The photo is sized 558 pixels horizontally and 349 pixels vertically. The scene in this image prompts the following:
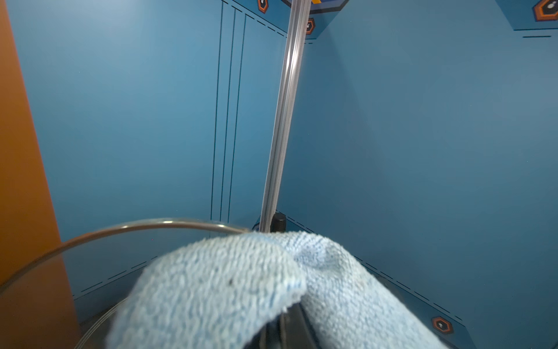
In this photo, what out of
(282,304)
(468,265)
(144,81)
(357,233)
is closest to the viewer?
(282,304)

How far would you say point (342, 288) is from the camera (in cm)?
7.6

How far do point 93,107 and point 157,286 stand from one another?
41.0cm

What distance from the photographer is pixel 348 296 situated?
0.242 ft

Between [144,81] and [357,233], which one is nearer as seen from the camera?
[144,81]

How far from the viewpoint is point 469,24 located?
0.41 m

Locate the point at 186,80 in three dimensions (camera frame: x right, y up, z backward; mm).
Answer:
(-196, 191, -442)

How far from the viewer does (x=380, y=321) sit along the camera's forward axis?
7.0cm

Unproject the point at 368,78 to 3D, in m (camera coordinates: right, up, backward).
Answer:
(0.264, 0.241, -0.541)

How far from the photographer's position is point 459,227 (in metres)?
0.47

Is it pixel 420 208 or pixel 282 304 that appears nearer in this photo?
pixel 282 304

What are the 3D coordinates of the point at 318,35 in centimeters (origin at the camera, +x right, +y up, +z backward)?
(14.3, 39.5, -60.7)

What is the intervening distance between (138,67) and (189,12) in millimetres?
154

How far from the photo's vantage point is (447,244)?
1.596ft

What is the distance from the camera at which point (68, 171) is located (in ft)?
1.10

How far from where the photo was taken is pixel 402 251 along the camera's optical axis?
1.814ft

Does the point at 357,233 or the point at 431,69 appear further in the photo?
the point at 357,233

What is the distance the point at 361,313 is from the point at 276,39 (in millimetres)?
692

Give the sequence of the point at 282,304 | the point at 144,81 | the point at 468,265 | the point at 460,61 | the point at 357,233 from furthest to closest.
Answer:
1. the point at 357,233
2. the point at 468,265
3. the point at 460,61
4. the point at 144,81
5. the point at 282,304

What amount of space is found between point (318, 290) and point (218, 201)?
59.0 cm

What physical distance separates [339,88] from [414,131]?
0.23 m

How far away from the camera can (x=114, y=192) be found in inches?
15.69

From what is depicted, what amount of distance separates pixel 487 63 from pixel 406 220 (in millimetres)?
368
